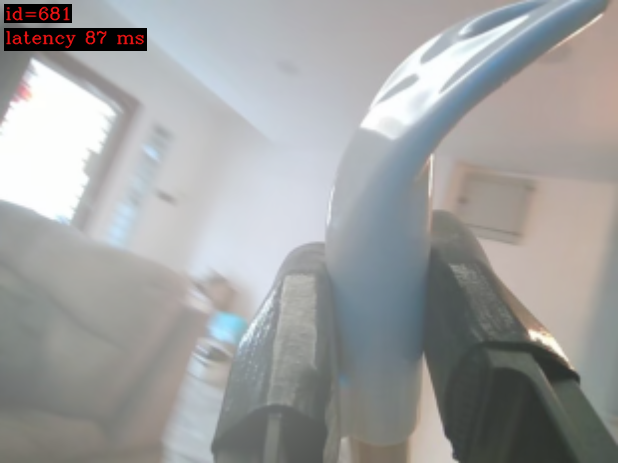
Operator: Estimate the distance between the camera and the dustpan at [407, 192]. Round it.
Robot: Close to 0.07 meters.
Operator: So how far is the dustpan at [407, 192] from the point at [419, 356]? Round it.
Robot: I'd say 0.04 meters.
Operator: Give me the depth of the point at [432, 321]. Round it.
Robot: Approximately 0.07 meters.
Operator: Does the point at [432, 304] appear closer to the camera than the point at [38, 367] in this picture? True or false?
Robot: true
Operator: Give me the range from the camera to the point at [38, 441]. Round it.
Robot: Looks like 0.82 meters.
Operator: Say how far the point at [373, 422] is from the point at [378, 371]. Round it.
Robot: They're about 0.02 meters apart.
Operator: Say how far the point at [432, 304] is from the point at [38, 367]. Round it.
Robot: That's roughly 1.04 meters.
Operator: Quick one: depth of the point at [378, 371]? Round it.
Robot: Roughly 0.08 meters.
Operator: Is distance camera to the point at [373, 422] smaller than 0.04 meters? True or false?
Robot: false
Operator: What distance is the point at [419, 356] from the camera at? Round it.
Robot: The depth is 0.08 meters.
